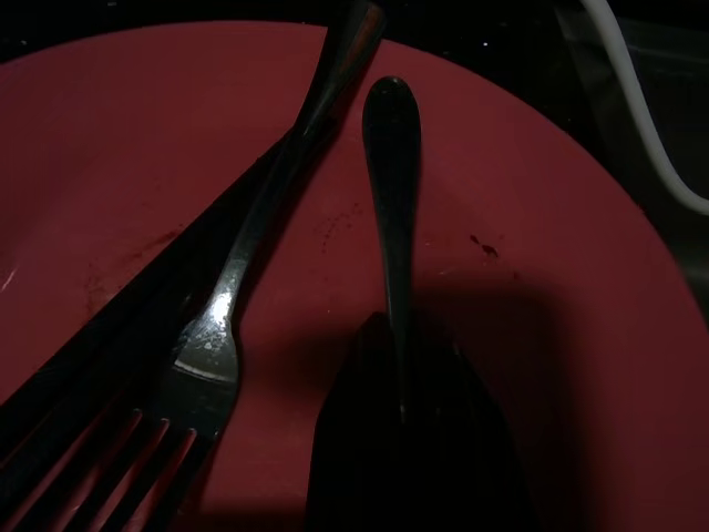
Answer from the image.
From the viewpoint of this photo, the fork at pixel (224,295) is 4.0in away.
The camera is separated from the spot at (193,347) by 3.9in.
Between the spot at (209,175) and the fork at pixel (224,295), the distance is 1.6in.
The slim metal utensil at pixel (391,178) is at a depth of 4.5in.
